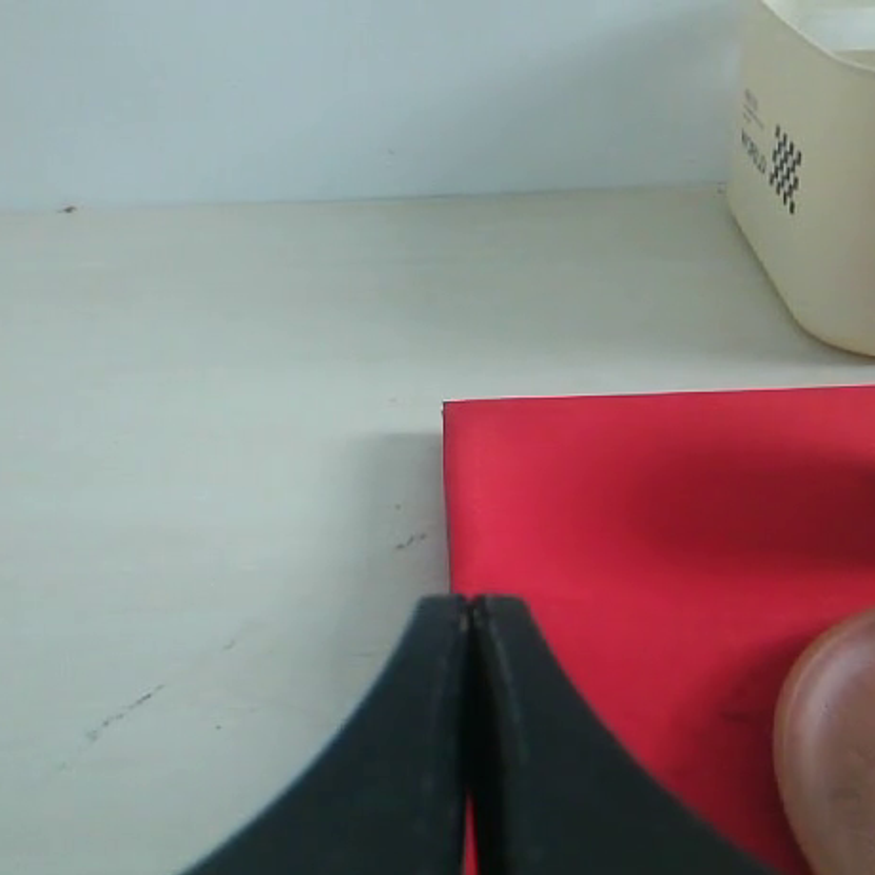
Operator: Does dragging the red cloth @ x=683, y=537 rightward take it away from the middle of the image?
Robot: yes
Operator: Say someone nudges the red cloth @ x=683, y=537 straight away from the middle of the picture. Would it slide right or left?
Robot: right
